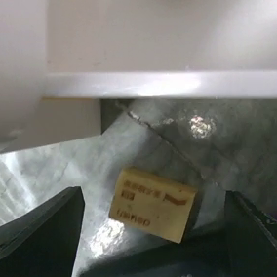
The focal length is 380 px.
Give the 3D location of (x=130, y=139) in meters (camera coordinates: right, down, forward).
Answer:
(-0.003, 0.001, 0.167)

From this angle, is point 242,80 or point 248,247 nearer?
point 242,80

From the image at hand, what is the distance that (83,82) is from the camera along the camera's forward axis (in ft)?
0.295

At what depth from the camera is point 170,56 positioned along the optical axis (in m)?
0.159

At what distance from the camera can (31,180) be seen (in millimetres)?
183

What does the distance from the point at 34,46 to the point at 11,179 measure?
0.370ft

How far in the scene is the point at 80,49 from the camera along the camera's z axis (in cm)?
17.0

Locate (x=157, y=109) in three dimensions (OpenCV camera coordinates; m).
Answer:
(0.008, -0.012, 0.163)

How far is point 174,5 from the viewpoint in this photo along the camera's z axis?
0.157 meters

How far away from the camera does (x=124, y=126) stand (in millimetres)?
168

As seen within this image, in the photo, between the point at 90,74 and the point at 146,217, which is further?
the point at 146,217

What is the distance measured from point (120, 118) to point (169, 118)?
2.2 centimetres

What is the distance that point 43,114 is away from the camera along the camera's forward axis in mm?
121

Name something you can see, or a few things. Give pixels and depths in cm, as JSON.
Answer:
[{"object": "pulled-out drawer", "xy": [248, 84], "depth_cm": 7.9}, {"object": "yellow eraser", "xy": [150, 205], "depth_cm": 15.4}]

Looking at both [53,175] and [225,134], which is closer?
[225,134]

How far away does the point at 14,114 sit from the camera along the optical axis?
8.9 cm

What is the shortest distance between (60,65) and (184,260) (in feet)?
0.326

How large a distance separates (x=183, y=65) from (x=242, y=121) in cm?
3.3
